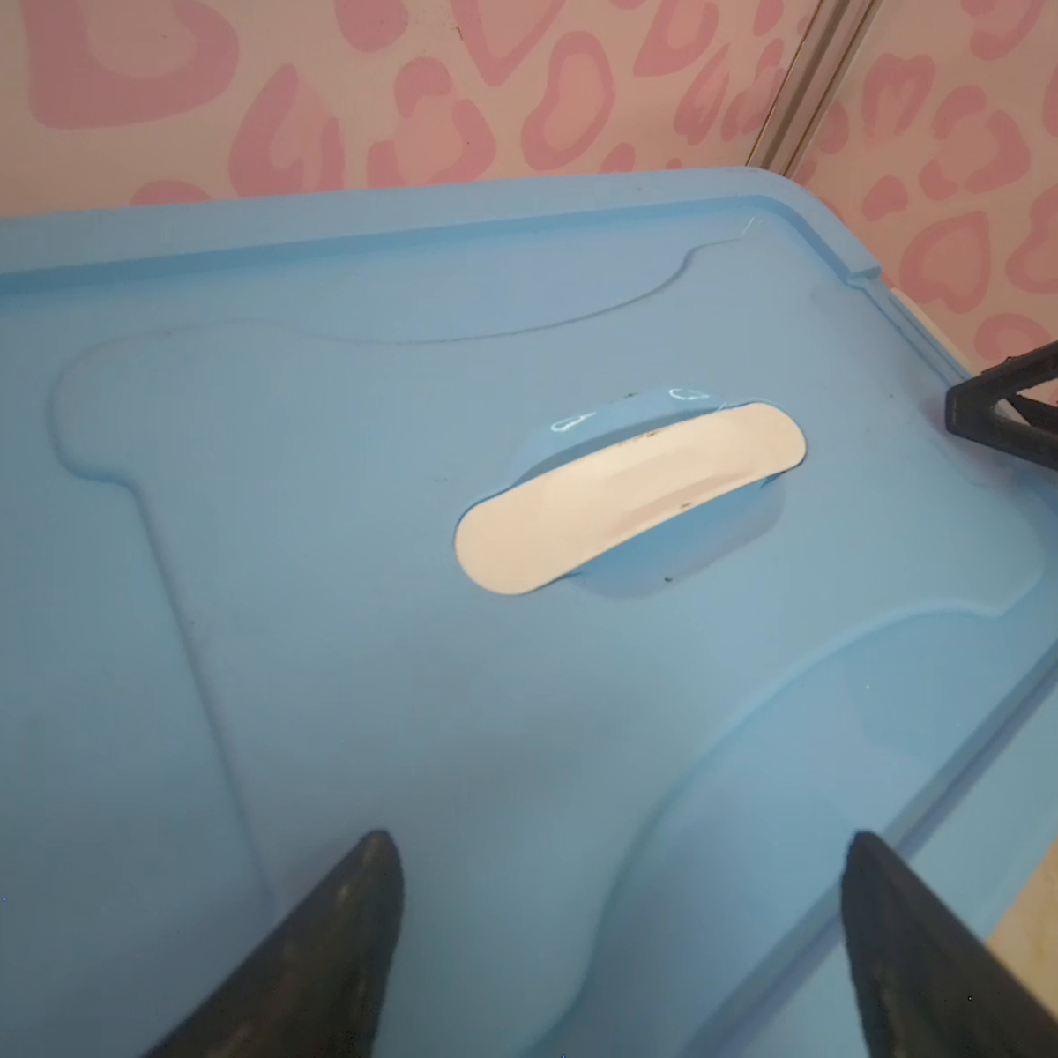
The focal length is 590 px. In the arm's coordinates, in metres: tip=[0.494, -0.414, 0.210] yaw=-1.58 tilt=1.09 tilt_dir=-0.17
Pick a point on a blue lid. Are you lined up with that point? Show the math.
Blue lid: at (158, 659)
Going straight down, the gripper lands at: (579, 883)
Offset right in the picture ≈ -0.078 m
Offset up in the picture ≈ 0.031 m
Picture right, in the arm's axes = (cos(yaw), sin(yaw)) = (cos(-1.58), sin(-1.58)) = (-0.009, -1.000)
Picture up, in the arm's axes = (-sin(yaw), cos(yaw)) = (1.000, -0.009)
Move = offset right * picture right + offset up * picture up = -0.078 * (-0.009, -1.000) + 0.031 * (1.000, -0.009) = (0.032, 0.078) m
Goal = tip + move = (0.494, -0.414) + (0.032, 0.078) = (0.526, -0.336) m
Distance to move = sqrt(0.032^2 + 0.078^2) = 0.084 m
Lined up (within 0.02 m)? 0.084 >= 0.02, so no
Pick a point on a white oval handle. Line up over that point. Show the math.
White oval handle: at (581, 509)
Going straight down, the gripper lands at: (579, 883)
Offset right in the picture ≈ -0.003 m
Offset up in the picture ≈ 0.076 m
Picture right, in the arm's axes = (cos(yaw), sin(yaw)) = (cos(-1.58), sin(-1.58)) = (-0.009, -1.000)
Picture up, in the arm's axes = (-sin(yaw), cos(yaw)) = (1.000, -0.009)
Move = offset right * picture right + offset up * picture up = -0.003 * (-0.009, -1.000) + 0.076 * (1.000, -0.009) = (0.076, 0.002) m
Goal = tip + move = (0.494, -0.414) + (0.076, 0.002) = (0.570, -0.412) m
Distance to move = sqrt(0.076^2 + 0.002^2) = 0.076 m
Lined up before the move (within 0.02 m)? 0.076 >= 0.02, so no
